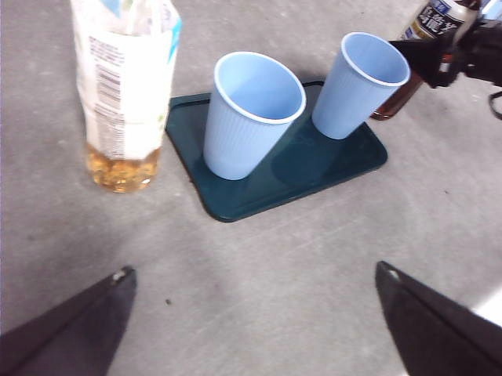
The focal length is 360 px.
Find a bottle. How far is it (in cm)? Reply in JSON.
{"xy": [126, 38], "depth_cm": 19.9}
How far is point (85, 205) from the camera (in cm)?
31.9
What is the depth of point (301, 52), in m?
0.551
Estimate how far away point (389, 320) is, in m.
0.111
